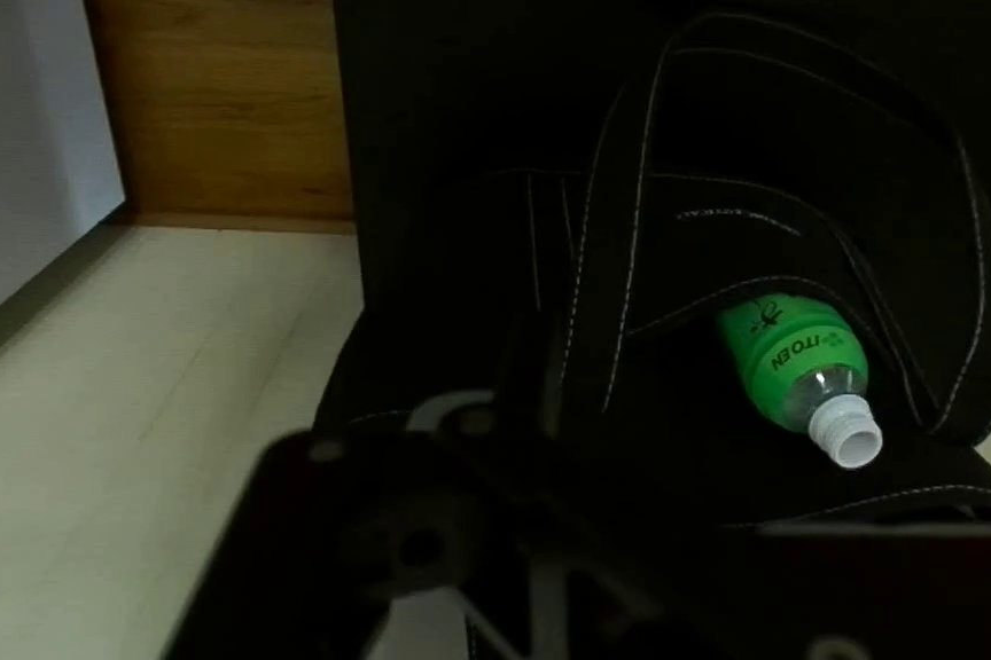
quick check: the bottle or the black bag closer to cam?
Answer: The nearer one is the bottle.
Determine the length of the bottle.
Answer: I'd guess 99 millimeters.
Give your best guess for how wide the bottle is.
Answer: Somewhere near 60 millimeters.
